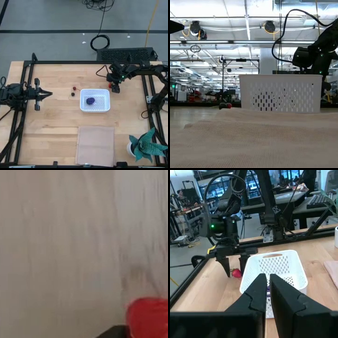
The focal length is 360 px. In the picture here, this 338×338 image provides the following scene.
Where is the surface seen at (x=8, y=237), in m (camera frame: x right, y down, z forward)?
(-0.022, -0.005, 0.118)

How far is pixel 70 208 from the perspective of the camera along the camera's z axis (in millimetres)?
115

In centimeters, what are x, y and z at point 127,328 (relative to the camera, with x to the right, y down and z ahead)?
(1.2, 2.0, 9.7)

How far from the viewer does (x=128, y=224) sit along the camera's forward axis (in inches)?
4.35

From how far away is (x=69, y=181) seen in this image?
0.115m

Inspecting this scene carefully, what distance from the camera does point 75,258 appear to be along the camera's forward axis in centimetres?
11.3

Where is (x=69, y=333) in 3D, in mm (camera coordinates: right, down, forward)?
(-4, 24, 112)

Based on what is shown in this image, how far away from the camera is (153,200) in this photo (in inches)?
4.30

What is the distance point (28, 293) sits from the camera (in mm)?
116

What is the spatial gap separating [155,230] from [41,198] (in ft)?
0.117

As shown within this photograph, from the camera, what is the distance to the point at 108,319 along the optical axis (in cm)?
11.0

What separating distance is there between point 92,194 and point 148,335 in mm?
48

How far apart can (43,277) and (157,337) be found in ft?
0.145

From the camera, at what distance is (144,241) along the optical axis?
10.9 centimetres

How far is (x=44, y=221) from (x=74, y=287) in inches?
0.86

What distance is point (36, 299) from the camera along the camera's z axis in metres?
0.115
